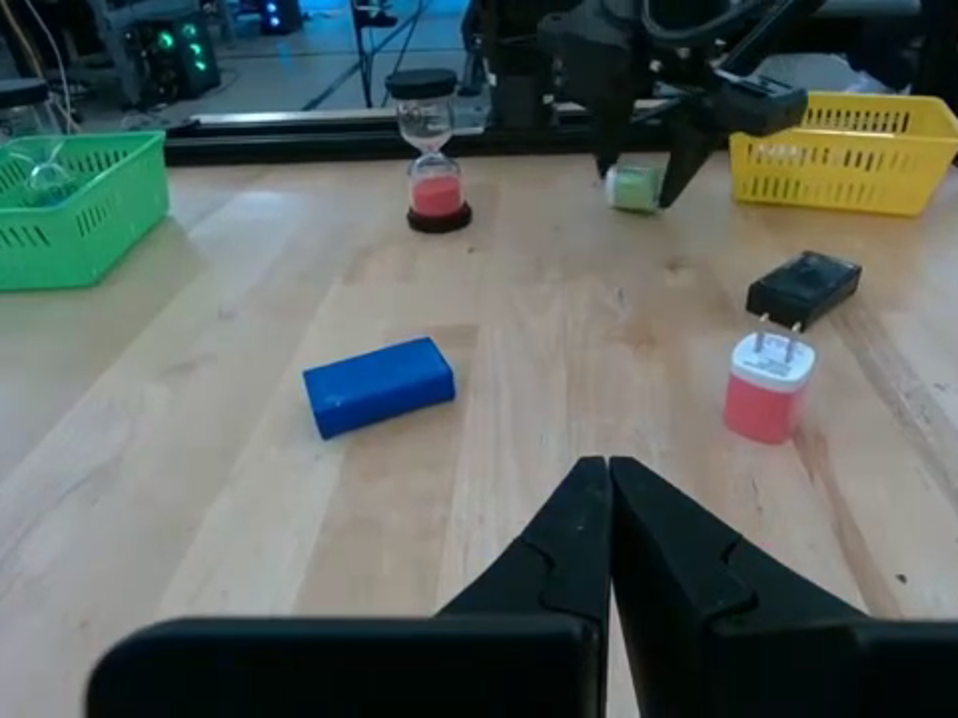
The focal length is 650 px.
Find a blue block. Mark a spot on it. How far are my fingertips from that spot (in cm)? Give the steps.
Where the fingertips would meet: at (601, 478), depth ~ 11.0 cm
Blue block: at (392, 379), depth ~ 28.6 cm
Forward = object depth - fingertip depth = 28.6 - 11.0 = 17.6 cm
Right of the fingertips ~ -7.6 cm
Down from the fingertips ~ -1.3 cm
Total distance = sqrt(forward**2 + right**2 + down**2) = sqrt(17.6**2 + (-7.6)**2 + (-1.3)**2) = 19.2 cm
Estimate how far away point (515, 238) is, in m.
0.44
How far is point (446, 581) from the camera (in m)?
0.22
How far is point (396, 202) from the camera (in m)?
0.50
